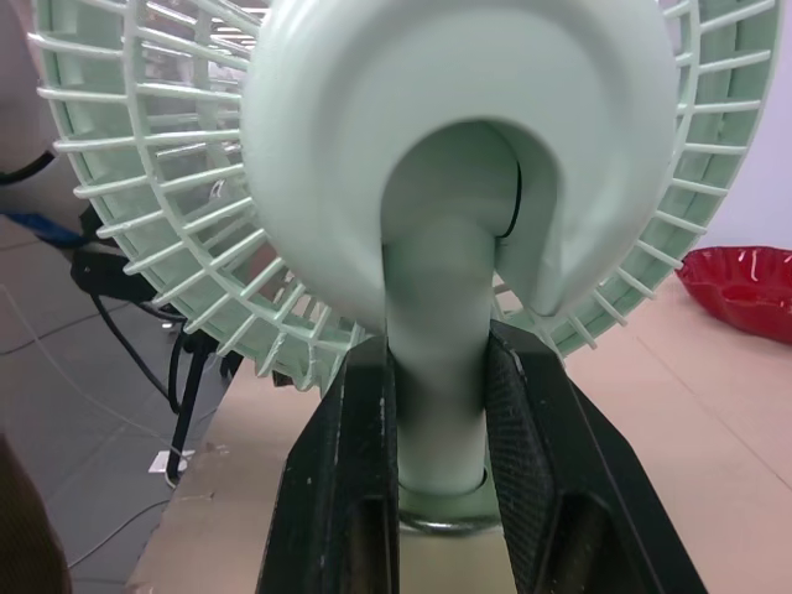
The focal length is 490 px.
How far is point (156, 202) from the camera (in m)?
0.096
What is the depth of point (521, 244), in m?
0.071
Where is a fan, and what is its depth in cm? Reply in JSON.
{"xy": [553, 147], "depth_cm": 5.8}
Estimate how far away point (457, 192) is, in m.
0.067
